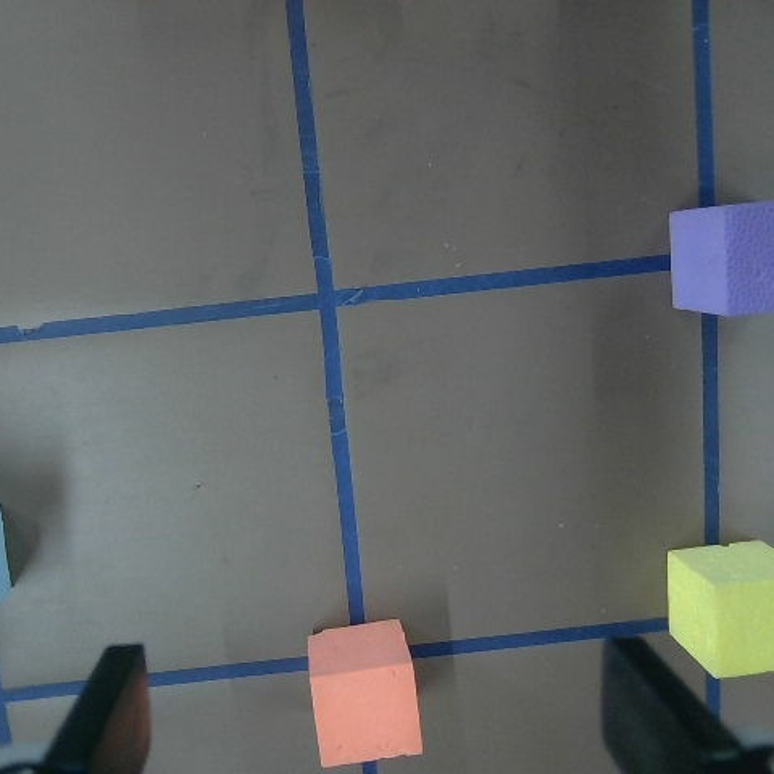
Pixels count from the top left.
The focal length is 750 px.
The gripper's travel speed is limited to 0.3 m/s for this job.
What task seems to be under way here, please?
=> The gripper seems to be picking up or placing coloured blocks on a taped grid.
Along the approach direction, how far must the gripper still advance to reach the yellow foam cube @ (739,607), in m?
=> 0.265
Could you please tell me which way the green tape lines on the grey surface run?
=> The tape lines are actually blue, and they run both up and down and across, forming a grid.
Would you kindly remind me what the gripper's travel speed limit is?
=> The gripper's travel speed limit is 0.3 m/s.
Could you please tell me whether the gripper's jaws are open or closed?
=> Open, set wide apart
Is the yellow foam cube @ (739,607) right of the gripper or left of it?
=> right
